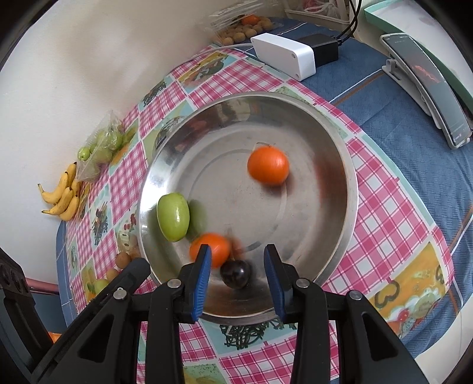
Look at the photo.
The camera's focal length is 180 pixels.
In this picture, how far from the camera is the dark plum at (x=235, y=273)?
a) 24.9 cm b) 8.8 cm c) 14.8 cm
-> c
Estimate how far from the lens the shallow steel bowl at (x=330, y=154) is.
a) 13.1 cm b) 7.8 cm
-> a
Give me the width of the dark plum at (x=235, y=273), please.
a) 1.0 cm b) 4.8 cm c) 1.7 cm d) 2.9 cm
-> d
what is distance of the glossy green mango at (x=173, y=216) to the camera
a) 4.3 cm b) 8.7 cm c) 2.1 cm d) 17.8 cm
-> d
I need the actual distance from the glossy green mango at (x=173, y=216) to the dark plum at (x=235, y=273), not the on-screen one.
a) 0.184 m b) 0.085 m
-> b
